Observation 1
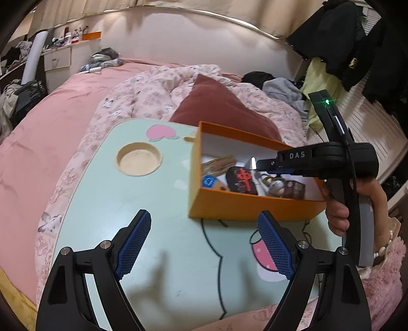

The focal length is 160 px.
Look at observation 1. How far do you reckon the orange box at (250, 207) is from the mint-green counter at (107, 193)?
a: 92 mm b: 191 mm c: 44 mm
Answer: b
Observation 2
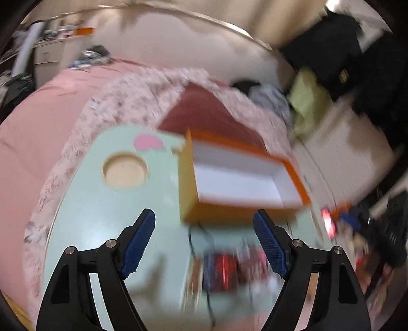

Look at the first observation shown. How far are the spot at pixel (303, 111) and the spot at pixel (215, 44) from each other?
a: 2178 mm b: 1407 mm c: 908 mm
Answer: c
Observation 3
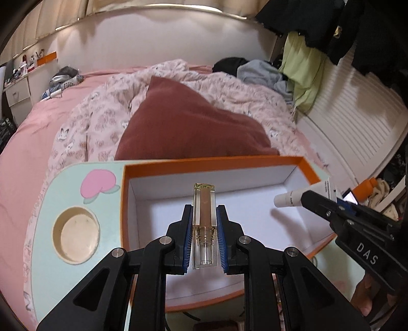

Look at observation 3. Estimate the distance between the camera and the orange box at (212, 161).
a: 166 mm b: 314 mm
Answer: a
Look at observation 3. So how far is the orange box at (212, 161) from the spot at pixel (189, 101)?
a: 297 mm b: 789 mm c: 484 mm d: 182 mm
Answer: d
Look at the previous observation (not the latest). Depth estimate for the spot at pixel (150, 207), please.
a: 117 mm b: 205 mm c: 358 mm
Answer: b
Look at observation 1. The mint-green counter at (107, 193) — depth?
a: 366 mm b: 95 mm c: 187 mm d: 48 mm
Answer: c
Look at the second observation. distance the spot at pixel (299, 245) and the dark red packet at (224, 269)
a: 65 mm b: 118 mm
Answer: b
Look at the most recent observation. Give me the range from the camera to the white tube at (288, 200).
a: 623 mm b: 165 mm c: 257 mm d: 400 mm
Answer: b
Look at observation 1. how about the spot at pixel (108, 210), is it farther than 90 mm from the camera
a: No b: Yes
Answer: b
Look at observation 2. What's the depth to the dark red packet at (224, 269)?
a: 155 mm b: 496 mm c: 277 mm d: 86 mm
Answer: a
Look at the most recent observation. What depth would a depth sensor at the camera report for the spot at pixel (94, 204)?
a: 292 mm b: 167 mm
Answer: b
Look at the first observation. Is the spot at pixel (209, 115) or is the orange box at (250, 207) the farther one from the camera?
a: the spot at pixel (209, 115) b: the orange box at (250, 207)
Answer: a
